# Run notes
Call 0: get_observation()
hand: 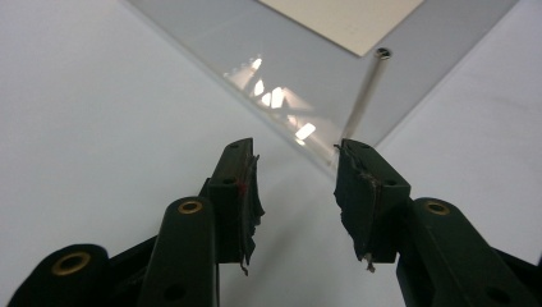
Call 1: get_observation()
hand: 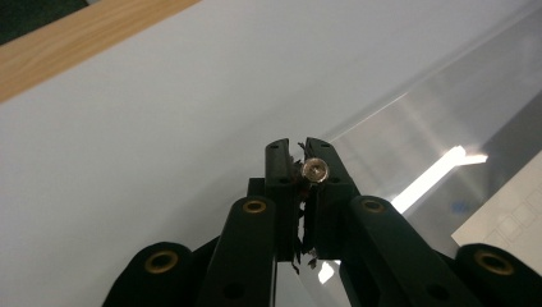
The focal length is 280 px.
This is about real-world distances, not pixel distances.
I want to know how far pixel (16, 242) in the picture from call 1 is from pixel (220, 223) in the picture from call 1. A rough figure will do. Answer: 11 centimetres
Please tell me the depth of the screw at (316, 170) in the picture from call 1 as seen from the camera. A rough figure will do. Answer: 8 centimetres
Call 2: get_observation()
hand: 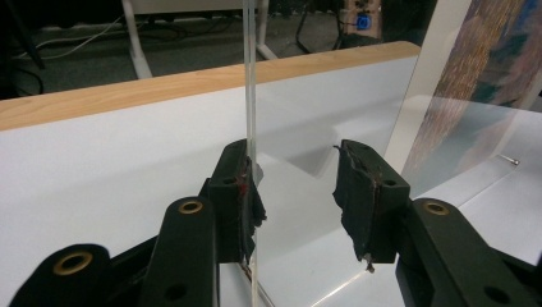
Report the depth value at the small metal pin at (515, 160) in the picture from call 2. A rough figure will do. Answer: 33 centimetres
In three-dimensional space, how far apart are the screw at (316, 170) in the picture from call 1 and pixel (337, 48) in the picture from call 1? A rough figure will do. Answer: 16 centimetres
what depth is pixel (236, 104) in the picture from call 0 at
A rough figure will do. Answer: 18 centimetres
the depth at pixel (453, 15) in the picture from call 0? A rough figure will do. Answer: 24 centimetres
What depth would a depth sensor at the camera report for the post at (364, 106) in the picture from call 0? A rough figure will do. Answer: 18 centimetres
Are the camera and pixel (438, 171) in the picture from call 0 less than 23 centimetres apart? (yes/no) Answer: Yes
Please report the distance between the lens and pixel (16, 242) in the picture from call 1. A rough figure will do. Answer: 15 centimetres
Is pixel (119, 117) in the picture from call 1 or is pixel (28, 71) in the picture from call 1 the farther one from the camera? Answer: Pixel (28, 71) in the picture from call 1
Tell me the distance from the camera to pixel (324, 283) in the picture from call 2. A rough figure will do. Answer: 19 centimetres
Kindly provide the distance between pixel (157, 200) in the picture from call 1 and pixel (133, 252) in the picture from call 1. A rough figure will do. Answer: 3 centimetres
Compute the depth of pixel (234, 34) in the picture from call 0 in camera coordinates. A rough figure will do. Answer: 22 centimetres
